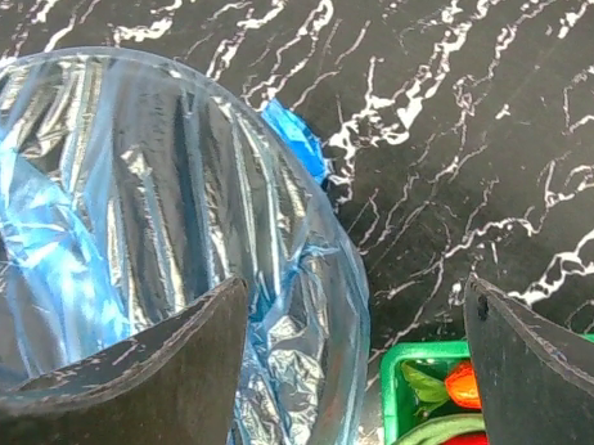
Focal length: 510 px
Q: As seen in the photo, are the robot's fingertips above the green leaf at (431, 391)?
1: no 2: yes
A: 2
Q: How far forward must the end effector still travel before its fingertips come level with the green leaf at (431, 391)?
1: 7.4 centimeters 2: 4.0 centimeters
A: 1
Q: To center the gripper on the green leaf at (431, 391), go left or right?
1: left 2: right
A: 2
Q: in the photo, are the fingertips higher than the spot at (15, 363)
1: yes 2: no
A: 1
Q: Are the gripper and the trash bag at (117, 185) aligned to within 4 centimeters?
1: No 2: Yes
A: 1
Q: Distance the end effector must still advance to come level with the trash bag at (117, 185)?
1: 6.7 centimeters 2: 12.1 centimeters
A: 1
